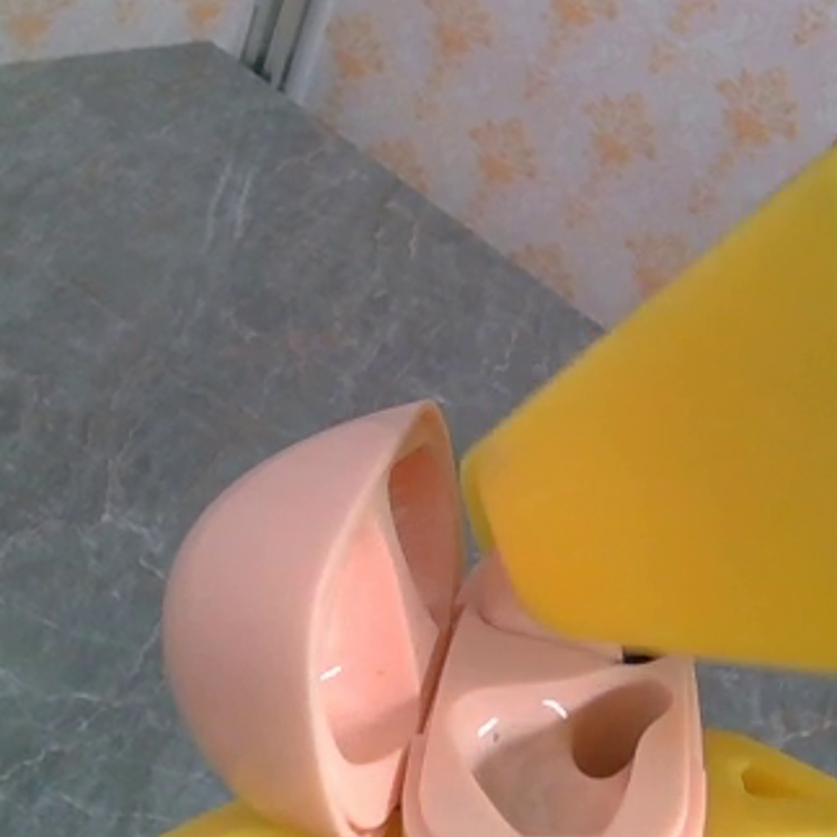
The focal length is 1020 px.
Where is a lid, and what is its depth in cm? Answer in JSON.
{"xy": [308, 600], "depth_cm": 6.1}
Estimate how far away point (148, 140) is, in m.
0.604
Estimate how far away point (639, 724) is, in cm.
7.9
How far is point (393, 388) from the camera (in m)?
0.533
